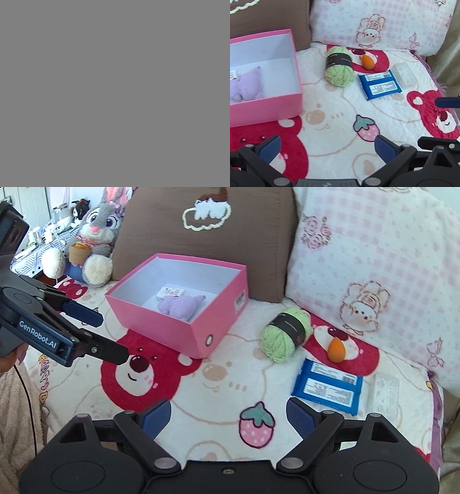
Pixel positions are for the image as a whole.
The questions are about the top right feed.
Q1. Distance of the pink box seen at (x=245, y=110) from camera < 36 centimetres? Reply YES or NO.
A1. YES

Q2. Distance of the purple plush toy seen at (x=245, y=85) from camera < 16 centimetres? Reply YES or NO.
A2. NO

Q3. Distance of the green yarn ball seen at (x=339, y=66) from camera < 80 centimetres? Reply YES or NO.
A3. YES

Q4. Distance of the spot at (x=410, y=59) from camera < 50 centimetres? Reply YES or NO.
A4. NO

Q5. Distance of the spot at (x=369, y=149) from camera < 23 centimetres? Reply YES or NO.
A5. NO

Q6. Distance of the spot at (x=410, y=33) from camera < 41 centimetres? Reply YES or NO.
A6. NO

